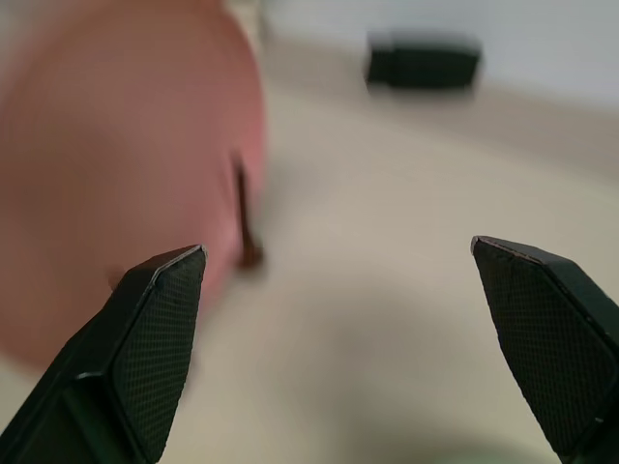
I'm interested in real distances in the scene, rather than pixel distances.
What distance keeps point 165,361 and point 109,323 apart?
1.6cm

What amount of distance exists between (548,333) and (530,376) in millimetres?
12

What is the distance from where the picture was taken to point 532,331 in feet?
0.248

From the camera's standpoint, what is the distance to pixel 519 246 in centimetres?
8.6

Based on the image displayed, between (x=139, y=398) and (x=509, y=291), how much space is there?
0.077 m

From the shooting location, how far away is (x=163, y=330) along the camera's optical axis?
7.4 cm

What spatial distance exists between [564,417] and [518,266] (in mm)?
29

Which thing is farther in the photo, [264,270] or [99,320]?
[264,270]

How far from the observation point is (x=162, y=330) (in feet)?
0.240

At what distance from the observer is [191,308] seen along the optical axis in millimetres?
90

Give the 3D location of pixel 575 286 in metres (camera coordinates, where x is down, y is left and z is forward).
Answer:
(0.010, -0.048, 0.068)

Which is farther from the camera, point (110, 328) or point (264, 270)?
point (264, 270)

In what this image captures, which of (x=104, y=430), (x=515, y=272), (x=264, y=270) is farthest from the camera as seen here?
(x=264, y=270)

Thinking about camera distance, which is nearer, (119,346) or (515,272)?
(119,346)

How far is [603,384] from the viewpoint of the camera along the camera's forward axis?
0.061 meters

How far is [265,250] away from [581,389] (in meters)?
0.248

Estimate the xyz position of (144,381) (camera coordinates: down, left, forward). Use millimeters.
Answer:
(26, 28, 65)

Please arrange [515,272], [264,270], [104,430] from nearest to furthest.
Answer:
[104,430] < [515,272] < [264,270]

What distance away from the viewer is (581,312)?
0.063 m

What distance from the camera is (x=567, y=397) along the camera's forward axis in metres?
0.066

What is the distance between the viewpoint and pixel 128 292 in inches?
2.71

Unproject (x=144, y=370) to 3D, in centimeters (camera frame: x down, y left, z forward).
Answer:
(2.4, 2.8, 6.5)
